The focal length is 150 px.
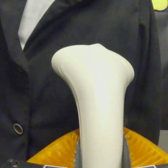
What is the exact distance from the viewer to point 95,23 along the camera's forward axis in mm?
229

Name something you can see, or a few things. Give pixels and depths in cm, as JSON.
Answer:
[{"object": "round button", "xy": [17, 129], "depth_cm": 23.4}, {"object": "jacket", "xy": [45, 86], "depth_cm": 23.2}, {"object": "garment steamer", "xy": [96, 122], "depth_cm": 11.4}, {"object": "white shirt", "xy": [38, 5], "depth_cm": 24.3}]

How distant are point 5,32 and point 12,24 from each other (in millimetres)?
24

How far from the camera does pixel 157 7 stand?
617mm

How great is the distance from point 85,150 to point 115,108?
4.8 cm

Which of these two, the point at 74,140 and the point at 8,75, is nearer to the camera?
the point at 74,140

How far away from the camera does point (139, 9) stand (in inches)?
9.43

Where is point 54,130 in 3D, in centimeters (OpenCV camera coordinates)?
(-5.1, 8.9, 23.1)

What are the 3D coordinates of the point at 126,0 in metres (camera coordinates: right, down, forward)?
(0.077, -0.183, 0.232)

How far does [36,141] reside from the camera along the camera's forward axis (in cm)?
23.6

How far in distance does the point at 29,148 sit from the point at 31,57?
0.19m

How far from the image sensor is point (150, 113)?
0.853 feet

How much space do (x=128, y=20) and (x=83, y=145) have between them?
23.6cm

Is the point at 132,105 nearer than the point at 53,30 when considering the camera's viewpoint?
No

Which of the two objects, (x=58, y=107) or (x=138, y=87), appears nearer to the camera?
(x=58, y=107)

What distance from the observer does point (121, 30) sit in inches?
9.12

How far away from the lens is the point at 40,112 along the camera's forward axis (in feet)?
0.76

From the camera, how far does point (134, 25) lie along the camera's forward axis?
235 millimetres
